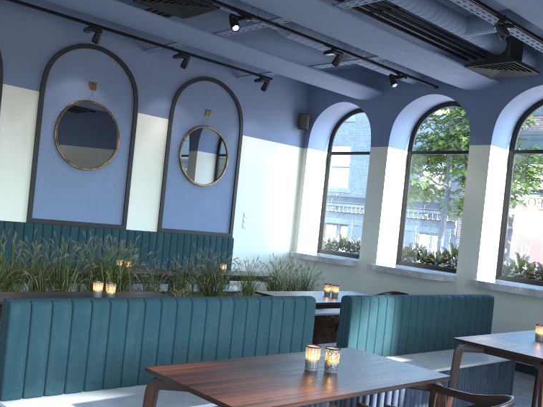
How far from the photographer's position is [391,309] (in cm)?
522

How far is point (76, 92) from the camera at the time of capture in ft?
25.6

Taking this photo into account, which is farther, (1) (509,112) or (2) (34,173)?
(1) (509,112)

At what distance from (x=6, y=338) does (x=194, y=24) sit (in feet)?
19.8

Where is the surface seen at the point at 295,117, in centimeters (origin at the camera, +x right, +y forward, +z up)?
(39, 1028, 138)

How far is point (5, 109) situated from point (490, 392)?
5.87 m

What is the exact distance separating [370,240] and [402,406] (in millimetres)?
4617

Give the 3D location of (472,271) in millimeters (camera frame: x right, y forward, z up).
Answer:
(2523, 7998, -861)

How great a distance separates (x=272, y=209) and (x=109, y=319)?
6.63m

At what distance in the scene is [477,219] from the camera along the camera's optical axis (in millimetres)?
8021

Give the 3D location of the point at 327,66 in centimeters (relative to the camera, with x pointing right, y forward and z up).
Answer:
(72, 824, 175)

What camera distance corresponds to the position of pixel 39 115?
7.47m

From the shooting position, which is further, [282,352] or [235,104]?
[235,104]

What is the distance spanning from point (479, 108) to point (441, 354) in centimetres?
380

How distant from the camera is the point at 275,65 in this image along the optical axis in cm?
807

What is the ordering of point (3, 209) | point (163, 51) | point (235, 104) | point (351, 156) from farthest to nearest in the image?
point (351, 156) > point (235, 104) > point (163, 51) > point (3, 209)

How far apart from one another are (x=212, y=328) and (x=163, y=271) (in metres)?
3.40

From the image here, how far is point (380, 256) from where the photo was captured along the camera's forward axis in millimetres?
9179

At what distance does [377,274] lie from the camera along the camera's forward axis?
9.09 meters

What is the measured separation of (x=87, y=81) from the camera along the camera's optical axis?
788 cm

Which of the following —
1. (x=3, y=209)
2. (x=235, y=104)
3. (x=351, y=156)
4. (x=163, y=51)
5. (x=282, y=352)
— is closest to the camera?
(x=282, y=352)

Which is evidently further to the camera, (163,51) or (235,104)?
(235,104)

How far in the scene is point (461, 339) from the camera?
4.59 metres
